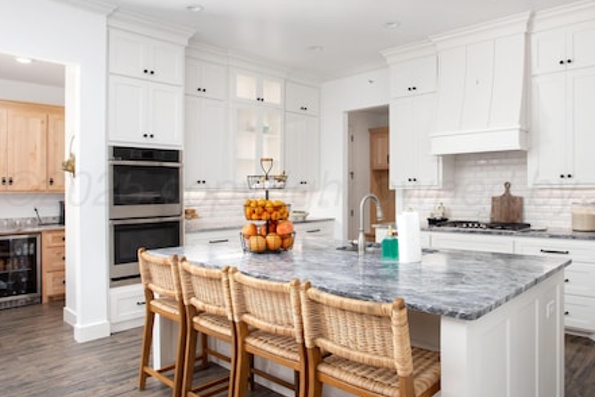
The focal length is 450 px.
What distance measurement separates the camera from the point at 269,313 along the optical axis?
2.05m

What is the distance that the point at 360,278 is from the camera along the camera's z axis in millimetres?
2096

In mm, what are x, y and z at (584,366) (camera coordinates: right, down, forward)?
(2124, 1243, 3121)

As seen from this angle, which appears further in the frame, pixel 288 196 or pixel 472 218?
pixel 288 196

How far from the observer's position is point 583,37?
385 centimetres

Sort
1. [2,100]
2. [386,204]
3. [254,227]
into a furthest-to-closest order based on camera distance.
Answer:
[386,204], [2,100], [254,227]

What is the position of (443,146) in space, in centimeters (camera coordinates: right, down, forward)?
(160, -57, 475)

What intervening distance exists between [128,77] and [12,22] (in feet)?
3.13

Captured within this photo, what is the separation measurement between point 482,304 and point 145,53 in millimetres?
4125

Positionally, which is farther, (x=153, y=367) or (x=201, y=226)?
(x=201, y=226)

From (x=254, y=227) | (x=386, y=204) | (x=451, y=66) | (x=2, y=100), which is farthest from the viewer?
(x=386, y=204)

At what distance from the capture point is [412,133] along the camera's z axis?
5.26 metres

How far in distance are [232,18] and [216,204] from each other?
236 centimetres

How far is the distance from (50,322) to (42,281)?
1077 mm

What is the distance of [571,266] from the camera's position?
12.3ft

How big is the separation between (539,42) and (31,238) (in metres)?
6.08

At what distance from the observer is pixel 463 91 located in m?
4.62

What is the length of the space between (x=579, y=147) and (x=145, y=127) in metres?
4.15

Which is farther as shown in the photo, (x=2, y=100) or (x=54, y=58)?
(x=2, y=100)

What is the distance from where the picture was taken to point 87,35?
421 centimetres

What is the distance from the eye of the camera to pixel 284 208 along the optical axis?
3.01 meters

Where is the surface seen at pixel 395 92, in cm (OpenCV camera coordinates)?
(123, -131, 542)

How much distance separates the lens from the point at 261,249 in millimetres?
2959
